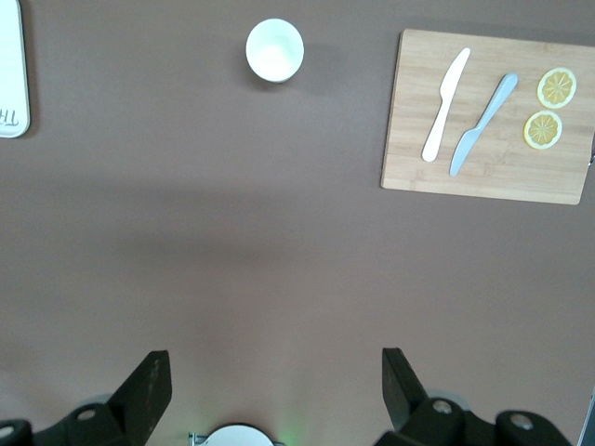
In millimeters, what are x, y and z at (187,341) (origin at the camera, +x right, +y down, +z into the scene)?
(-202, 210, 644)

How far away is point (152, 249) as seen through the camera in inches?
23.96

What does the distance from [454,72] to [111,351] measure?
0.744 meters

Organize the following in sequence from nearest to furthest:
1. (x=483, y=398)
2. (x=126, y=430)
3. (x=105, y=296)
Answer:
(x=126, y=430)
(x=105, y=296)
(x=483, y=398)

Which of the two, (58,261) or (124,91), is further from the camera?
(58,261)

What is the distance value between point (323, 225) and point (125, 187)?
0.330 m

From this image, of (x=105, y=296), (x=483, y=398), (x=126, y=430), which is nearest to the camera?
(x=126, y=430)

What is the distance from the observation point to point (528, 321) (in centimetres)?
64.0

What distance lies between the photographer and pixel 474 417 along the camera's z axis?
0.352 ft

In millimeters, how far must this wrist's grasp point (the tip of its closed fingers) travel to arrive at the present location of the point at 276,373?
541

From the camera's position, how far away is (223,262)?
614 mm

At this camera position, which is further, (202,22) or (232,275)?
(232,275)

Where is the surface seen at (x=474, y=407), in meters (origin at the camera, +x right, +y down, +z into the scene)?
(0.333, 0.349, 0.678)

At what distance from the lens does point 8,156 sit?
1.885 feet

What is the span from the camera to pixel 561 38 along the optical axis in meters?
0.541

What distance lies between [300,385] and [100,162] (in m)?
0.521

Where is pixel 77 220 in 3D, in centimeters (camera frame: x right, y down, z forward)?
(-37.2, -0.6, 59.7)

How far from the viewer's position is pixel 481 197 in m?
0.592

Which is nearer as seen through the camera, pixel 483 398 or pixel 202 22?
pixel 202 22

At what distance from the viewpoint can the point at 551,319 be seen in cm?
64.0

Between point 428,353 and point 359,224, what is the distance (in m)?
0.276

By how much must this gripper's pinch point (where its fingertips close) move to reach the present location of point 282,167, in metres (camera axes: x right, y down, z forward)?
(-0.018, -0.151, 0.418)

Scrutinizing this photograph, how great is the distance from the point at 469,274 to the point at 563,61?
0.357 metres

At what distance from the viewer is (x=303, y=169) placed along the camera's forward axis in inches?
22.94

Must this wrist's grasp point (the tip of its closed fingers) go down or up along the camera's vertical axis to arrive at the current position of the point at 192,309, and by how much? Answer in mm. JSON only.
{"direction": "down", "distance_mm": 91}

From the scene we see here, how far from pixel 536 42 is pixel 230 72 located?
46.2 cm

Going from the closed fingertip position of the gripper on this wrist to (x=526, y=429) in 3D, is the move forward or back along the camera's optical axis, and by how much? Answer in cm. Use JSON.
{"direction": "back", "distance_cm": 7.3}
